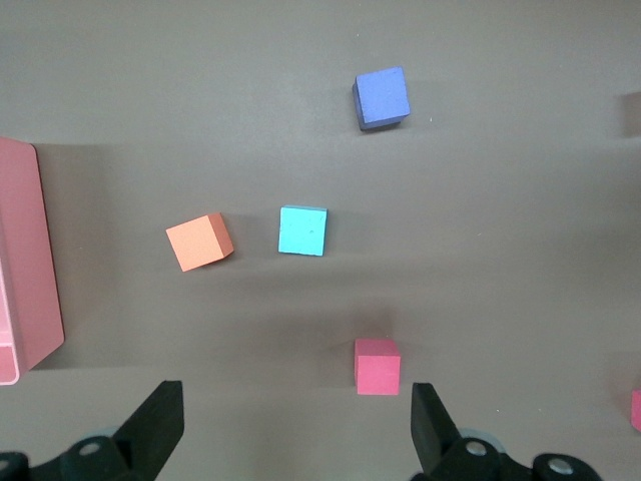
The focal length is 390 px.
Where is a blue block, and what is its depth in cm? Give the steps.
Pixel: (379, 90)
Opposite edges: (354, 103), (405, 93)
Apparent span = √((405 − 354)² + (103 − 93)²) = 52 px
True span ≈ 6.4 cm
Depth = focal length × true span / apparent span = 390 × 6.4 / 52 = 48.0 cm
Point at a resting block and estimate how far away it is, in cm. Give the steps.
Pixel: (201, 241)
Opposite edges: (174, 251), (228, 232)
Apparent span = √((228 − 174)² + (251 − 232)²) = 57 px
True span ≈ 7.7 cm
Depth = focal length × true span / apparent span = 390 × 7.7 / 57 = 52.7 cm
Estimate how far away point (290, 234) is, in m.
0.508
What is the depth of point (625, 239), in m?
0.567
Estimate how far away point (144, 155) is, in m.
0.548
